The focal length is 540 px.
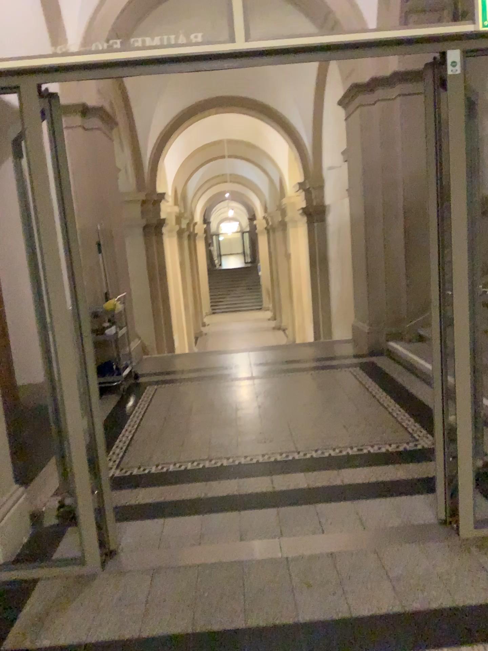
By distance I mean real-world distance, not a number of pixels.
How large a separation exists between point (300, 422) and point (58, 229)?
2578 millimetres

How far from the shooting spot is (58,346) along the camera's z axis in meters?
2.31

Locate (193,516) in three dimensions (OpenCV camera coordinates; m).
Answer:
(-0.28, 1.03, 2.87)

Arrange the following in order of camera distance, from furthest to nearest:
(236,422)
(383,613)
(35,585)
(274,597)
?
(236,422) > (35,585) > (274,597) > (383,613)

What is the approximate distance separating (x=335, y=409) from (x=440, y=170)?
252 cm

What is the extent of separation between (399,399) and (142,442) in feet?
7.03

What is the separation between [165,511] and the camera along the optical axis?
295 centimetres

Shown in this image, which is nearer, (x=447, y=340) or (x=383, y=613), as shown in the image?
(x=383, y=613)

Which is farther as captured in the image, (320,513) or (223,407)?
(223,407)

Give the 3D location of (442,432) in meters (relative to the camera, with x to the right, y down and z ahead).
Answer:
(0.95, 0.52, 2.57)

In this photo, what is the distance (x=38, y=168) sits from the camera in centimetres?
218

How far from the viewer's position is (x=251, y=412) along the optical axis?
14.8 ft

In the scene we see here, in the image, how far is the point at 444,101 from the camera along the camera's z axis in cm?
222

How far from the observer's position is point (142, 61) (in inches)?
84.4

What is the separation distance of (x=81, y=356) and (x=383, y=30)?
1862 mm

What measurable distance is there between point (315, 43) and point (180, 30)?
0.56 m

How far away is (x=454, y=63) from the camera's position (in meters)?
2.18

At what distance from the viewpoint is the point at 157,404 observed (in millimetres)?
4918

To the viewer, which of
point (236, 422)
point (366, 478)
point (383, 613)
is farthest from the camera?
point (236, 422)

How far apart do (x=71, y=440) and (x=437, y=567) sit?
5.48 feet

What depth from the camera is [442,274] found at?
2428mm

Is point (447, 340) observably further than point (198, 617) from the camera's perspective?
Yes

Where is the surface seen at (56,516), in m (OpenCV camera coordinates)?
(-1.05, 1.07, 2.98)
